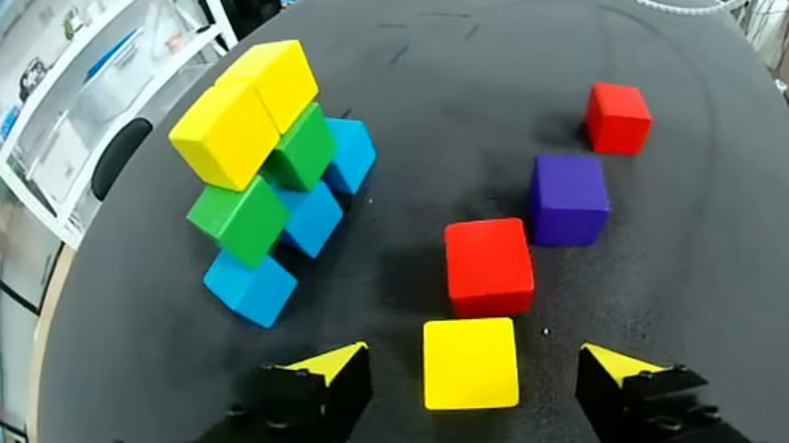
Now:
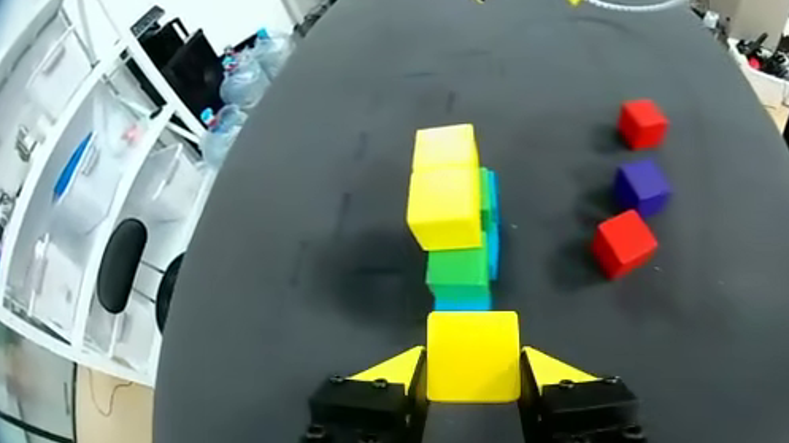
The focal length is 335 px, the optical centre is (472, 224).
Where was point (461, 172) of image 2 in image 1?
[240, 87]
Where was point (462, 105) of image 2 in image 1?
[411, 60]
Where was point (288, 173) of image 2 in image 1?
hidden
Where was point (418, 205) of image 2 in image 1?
[187, 120]
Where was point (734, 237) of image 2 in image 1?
[707, 323]
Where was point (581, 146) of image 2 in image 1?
[524, 133]
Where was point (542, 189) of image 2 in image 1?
[433, 166]
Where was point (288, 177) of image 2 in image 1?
hidden
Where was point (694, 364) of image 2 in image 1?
out of view
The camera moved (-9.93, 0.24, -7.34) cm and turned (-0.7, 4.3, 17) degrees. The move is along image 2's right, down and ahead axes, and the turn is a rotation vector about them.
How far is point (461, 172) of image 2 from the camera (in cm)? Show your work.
In image 1: (240, 87)
Lens distortion: too large to triangulate
Depth by eye ≈ 16.2 cm
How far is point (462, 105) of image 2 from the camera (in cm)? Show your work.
In image 1: (411, 60)
Lens distortion: too large to triangulate
Depth by eye ≈ 31.6 cm
